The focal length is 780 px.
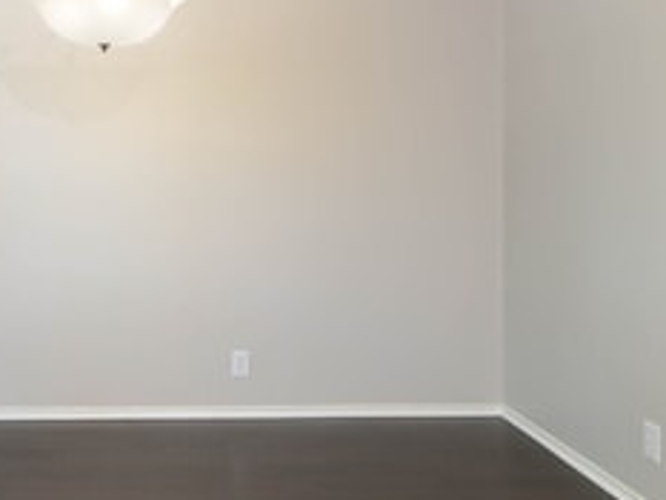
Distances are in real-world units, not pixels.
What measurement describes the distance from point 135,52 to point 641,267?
2.51 metres

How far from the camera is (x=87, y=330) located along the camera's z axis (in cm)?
402

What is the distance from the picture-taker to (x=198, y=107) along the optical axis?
4021mm

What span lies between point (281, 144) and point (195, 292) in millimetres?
916

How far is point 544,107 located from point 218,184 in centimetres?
165

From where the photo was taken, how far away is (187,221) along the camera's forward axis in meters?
4.08

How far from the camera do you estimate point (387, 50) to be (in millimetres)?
4220

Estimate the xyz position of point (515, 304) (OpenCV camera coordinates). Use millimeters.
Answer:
(903, 258, 4370)

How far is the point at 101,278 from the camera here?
4.02 metres

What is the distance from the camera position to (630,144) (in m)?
3.30

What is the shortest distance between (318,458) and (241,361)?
2.37ft

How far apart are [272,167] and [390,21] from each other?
3.31 ft

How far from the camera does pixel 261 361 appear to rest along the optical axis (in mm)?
4244

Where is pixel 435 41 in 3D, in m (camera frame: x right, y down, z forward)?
(0.52, -1.14, 4.28)

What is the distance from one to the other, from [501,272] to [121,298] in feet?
6.74

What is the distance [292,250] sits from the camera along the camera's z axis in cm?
423

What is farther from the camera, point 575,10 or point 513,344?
point 513,344

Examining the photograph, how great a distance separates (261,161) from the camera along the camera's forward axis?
4131mm

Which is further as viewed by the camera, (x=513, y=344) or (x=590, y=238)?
(x=513, y=344)

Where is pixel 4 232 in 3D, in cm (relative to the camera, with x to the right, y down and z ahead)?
(-174, -9, 387)

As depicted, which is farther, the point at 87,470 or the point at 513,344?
the point at 513,344
